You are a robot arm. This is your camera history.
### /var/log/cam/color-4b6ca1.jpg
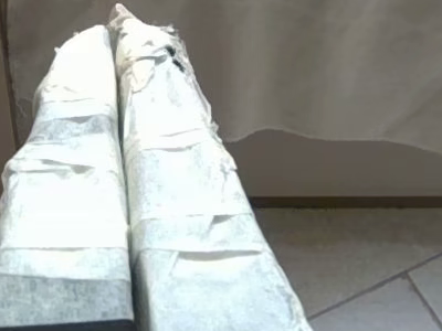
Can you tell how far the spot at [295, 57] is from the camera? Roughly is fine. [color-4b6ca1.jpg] The spot at [295, 57] sits about 20 inches away.
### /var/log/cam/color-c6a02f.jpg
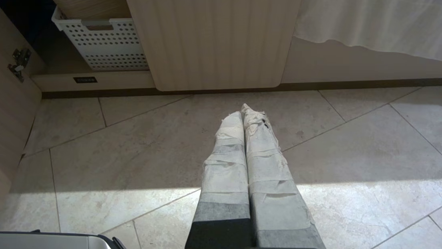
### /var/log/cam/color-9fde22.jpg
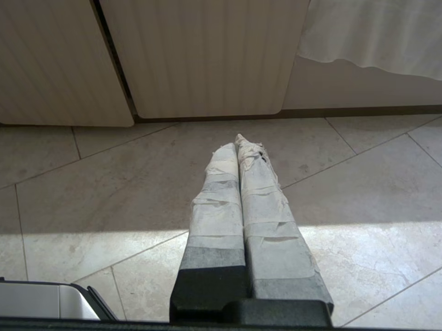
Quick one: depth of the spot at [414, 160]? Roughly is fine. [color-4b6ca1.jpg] It's about 27 inches away.
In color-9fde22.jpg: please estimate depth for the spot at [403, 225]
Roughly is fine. I'd say 30 inches.
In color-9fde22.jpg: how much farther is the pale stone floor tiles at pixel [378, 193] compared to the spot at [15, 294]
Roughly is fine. Roughly 15 inches.
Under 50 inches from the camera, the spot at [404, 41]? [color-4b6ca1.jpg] yes
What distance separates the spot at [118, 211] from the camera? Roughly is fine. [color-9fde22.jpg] It's about 30 inches away.
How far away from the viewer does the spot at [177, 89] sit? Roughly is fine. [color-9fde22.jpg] Maybe 31 inches.
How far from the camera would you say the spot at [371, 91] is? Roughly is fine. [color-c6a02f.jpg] Somewhere near 36 inches.
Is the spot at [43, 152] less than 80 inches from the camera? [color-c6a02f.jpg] yes
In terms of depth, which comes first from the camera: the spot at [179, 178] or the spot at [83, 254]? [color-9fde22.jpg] The spot at [83, 254], it seems.
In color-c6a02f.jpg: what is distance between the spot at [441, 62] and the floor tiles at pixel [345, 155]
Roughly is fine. I'd say 17 inches.
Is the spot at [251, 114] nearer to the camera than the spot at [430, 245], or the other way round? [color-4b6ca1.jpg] The spot at [251, 114], I think.
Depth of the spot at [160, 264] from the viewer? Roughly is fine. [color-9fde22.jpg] Looks like 27 inches.
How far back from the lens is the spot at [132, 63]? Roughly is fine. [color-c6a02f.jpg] It's roughly 34 inches from the lens.
